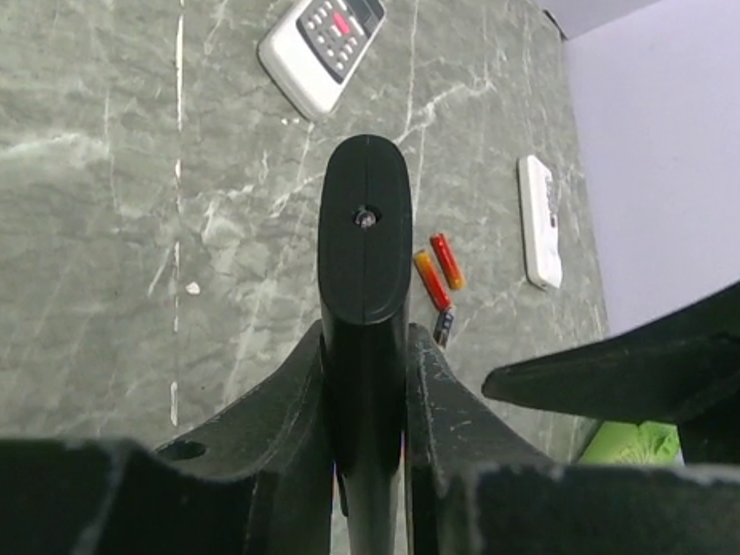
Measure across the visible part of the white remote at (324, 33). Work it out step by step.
Actual size ≈ 5.4 cm
Opposite edges: (293, 6), (358, 63)
Size in the image = √((358 - 293)² + (63 - 6)²) = 86 px
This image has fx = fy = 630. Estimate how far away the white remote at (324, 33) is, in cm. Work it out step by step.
Distance from the camera = focal length × actual size / size in the image = 630 × 5.4 / 86 = 39.6 cm
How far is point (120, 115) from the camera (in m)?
0.270
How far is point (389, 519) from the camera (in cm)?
14.6
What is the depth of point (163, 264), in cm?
27.2
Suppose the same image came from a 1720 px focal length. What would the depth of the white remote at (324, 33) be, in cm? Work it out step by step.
Distance from the camera = focal length × actual size / size in the image = 1720 × 5.4 / 86 = 108.0 cm
